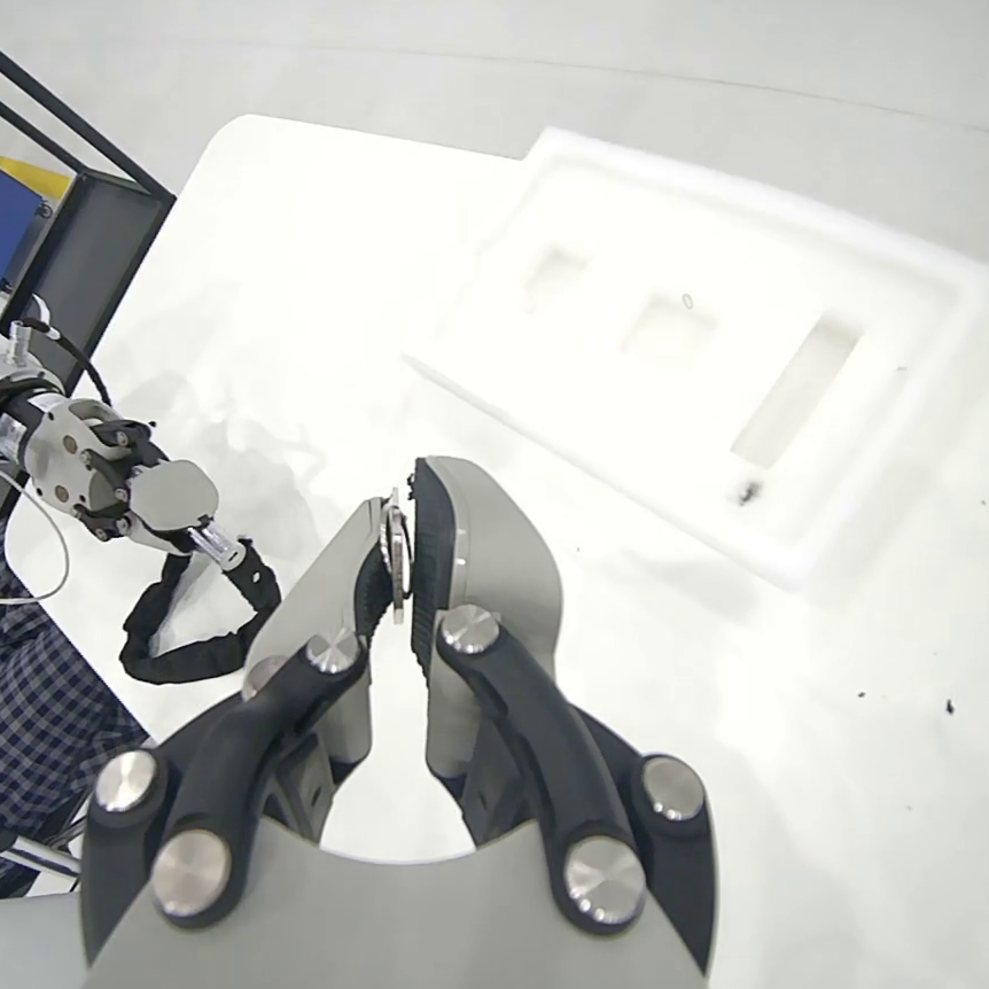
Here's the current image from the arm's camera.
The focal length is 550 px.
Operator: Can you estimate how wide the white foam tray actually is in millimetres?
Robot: Roughly 205 millimeters.
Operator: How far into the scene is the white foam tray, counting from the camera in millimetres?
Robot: Roughly 324 millimeters.
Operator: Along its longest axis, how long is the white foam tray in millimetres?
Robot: Roughly 290 millimeters.
